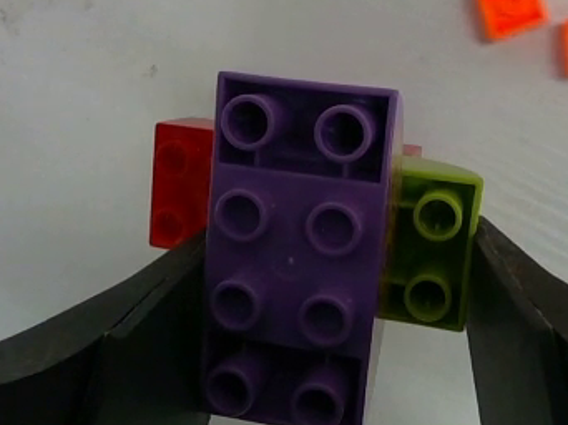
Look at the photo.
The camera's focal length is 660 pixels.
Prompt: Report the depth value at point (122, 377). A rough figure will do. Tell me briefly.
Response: Maybe 9cm.

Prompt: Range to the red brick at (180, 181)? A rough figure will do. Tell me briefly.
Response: Somewhere near 16cm.

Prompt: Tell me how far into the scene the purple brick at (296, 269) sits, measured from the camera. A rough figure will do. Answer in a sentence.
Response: That's 11cm.

